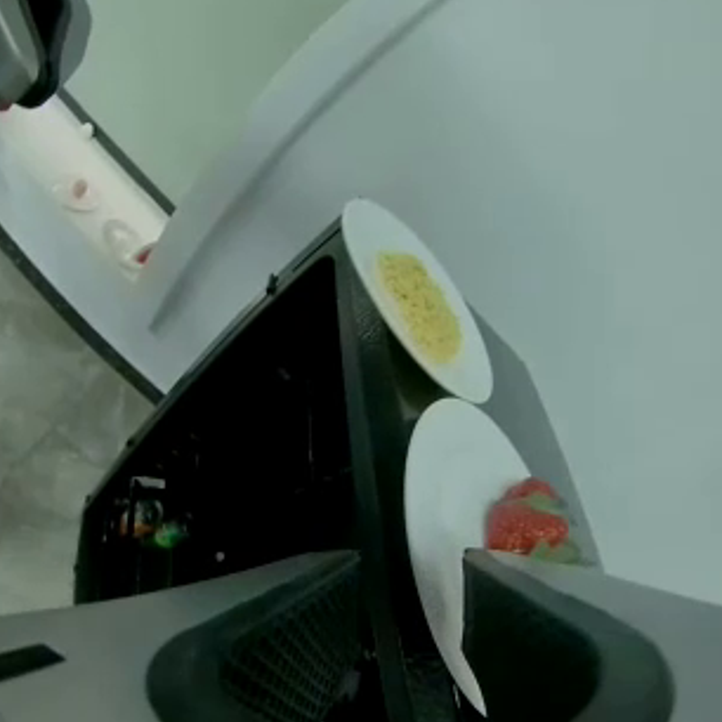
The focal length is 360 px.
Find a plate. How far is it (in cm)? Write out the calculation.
Location: (373, 232)
Edge pixels: (352, 200), (485, 400)
Size in the image = √((485 - 352)² + (400 - 200)²) = 240 px
Real size ≈ 15.4 cm
Depth = focal length × real size / size in the image = 360 × 15.4 / 240 = 23.1 cm
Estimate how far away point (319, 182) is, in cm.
60.9
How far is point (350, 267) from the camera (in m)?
0.231
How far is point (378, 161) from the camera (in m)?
0.579
